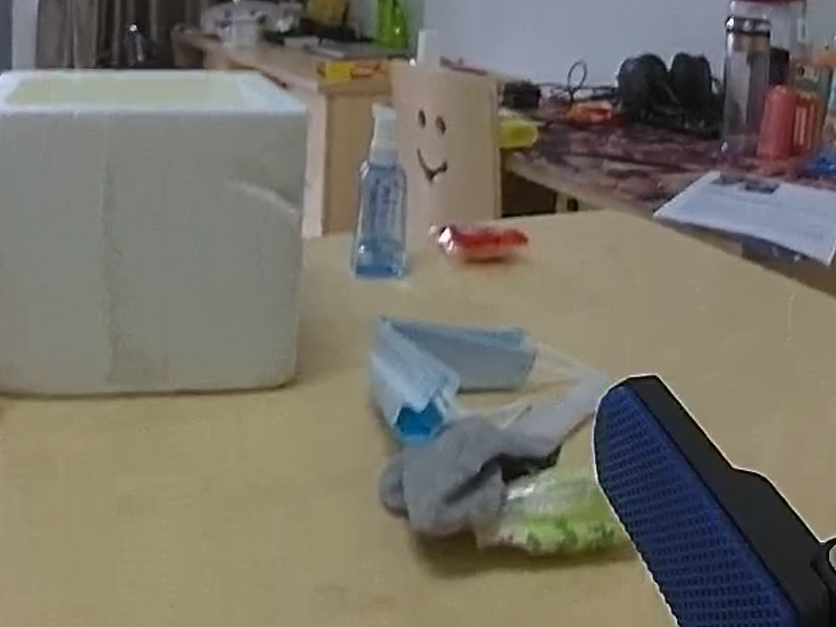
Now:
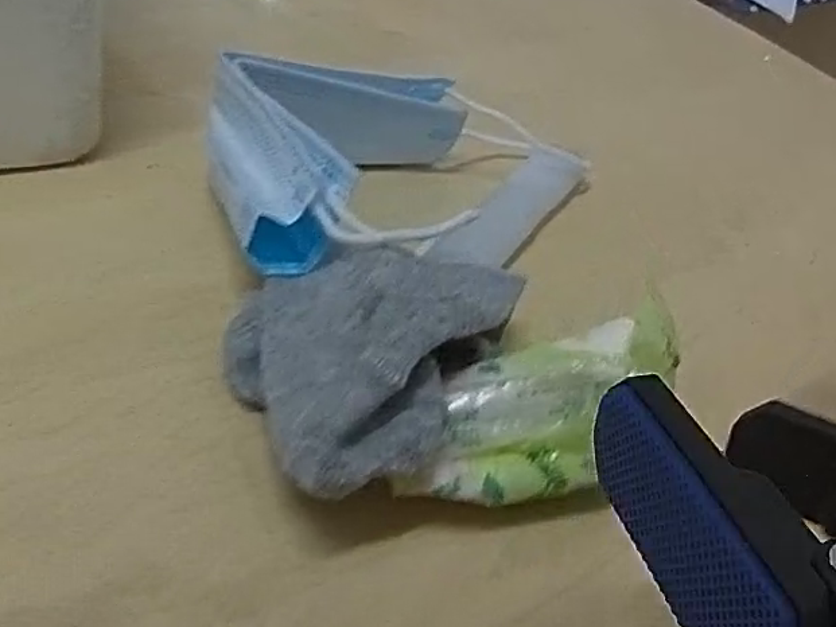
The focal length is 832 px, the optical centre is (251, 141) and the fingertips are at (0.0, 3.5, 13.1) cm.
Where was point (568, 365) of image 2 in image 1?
[581, 475]
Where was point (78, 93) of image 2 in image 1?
[283, 343]
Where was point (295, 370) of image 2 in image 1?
[422, 481]
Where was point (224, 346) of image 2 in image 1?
[379, 482]
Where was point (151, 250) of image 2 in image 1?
[334, 440]
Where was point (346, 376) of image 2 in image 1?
[448, 472]
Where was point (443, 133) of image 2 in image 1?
[522, 367]
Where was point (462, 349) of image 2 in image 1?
[516, 466]
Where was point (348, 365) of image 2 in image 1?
[449, 468]
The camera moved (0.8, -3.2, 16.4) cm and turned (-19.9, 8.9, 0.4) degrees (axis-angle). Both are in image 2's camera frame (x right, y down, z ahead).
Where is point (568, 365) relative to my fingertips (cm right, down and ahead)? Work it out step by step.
In image 1: (581, 475)
Lens distortion: too large to triangulate
Depth ≈ 18.2 cm
Right of the camera ≈ 7.5 cm
Down from the camera ≈ 5.3 cm
From the fingertips = (right, down, depth) − fingertips = (7.5, 5.3, 18.2) − (0.0, 3.5, 13.1) = (7.5, 1.8, 5.1) cm
Between the fingers? no
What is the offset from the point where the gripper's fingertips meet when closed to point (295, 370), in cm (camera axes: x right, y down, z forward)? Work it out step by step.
In image 1: (422, 481)
Lens distortion: too large to triangulate
Depth ≈ 19.0 cm
Right of the camera ≈ 1.0 cm
Down from the camera ≈ 5.4 cm
From the fingertips = (right, down, depth) − fingertips = (1.0, 5.4, 19.0) − (0.0, 3.5, 13.1) = (1.0, 1.9, 5.9) cm
Between the fingers? no
